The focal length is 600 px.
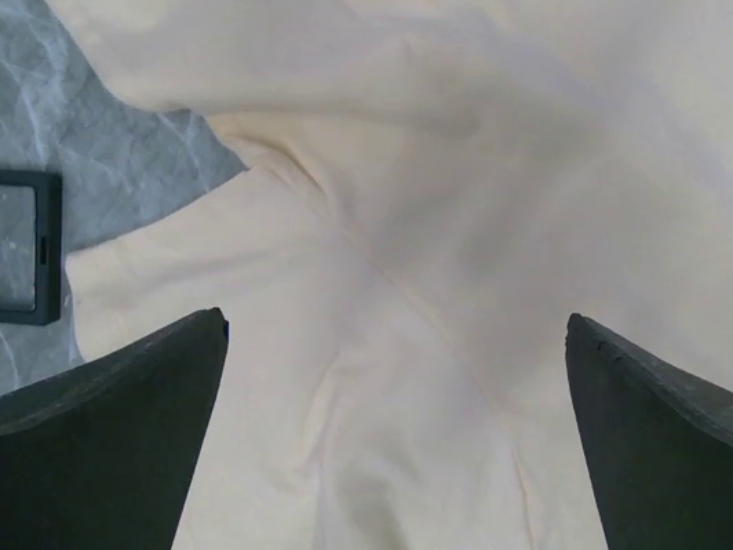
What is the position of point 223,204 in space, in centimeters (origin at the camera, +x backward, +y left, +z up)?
(-27.3, 6.3, 3.2)

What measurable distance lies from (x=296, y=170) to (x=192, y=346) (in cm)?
14.8

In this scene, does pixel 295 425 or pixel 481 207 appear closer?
pixel 481 207

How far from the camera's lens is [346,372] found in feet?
0.896

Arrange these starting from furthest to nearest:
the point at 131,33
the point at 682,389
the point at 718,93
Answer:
the point at 131,33 → the point at 718,93 → the point at 682,389

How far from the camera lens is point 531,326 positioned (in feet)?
0.850

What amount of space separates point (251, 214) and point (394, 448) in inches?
4.88

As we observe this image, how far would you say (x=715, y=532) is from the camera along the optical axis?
0.072m

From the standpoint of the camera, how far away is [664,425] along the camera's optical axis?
8.7 cm

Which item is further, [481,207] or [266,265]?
[266,265]

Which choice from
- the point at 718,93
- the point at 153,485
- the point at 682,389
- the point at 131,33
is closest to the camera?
the point at 682,389

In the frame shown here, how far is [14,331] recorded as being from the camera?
294 mm

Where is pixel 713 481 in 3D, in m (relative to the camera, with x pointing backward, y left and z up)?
(-0.072, -0.044, -0.026)

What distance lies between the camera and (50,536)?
0.278 feet

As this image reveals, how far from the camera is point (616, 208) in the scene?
0.797 ft

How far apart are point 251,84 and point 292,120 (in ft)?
0.077

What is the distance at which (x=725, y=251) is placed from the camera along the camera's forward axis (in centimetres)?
24.3

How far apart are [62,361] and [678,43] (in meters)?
0.312

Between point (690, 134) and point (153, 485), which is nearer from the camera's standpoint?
point (153, 485)

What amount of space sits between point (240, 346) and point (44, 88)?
14.7 cm

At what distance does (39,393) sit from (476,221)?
0.187 meters

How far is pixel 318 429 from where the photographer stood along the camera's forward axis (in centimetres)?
27.7

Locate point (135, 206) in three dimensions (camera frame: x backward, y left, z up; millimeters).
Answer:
(-280, 105, 32)
